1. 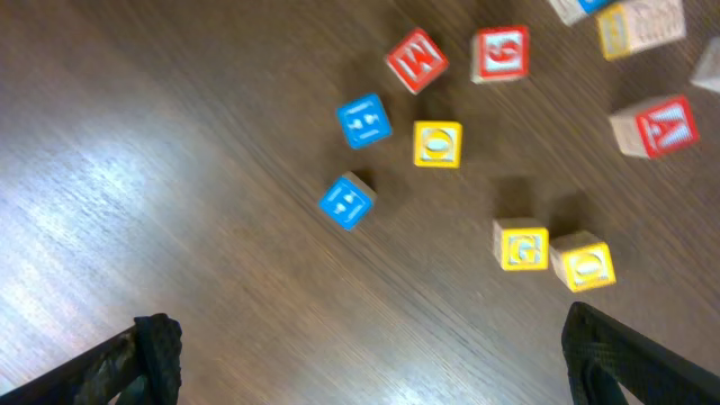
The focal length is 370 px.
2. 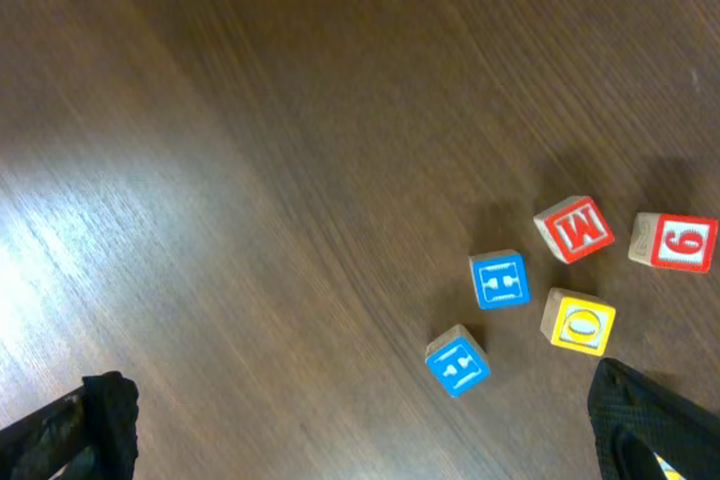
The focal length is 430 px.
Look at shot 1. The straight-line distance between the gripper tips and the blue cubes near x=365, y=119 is 0.18 m.
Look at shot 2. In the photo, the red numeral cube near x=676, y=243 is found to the right of the gripper.
